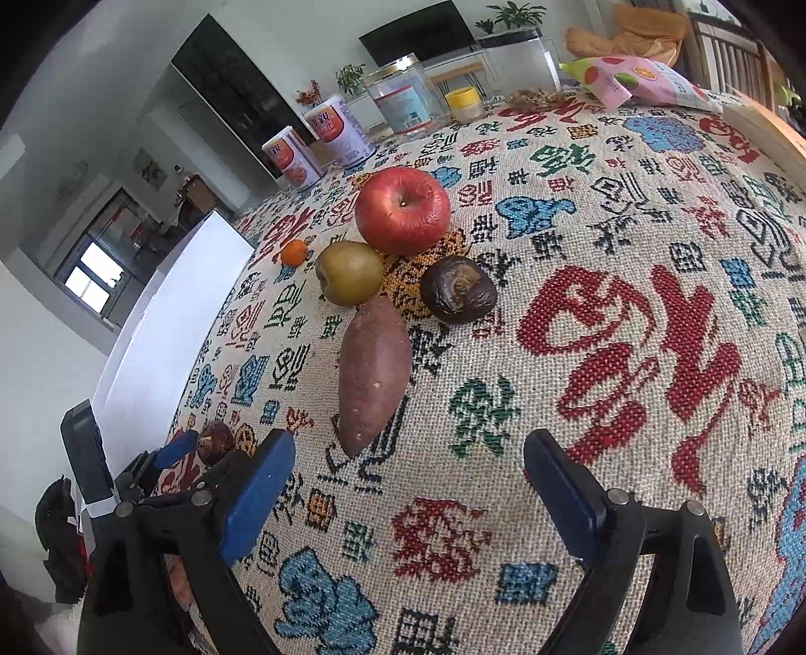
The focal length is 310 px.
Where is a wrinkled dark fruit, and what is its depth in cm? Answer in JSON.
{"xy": [459, 288], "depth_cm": 15.8}
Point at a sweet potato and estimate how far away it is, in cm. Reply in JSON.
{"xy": [372, 363], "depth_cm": 14.7}
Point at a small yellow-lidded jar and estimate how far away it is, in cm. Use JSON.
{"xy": [463, 104], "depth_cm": 31.6}
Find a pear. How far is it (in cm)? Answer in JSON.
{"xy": [348, 272], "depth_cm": 19.6}
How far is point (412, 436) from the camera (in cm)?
15.1
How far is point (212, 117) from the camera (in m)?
2.76
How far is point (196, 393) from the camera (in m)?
0.30
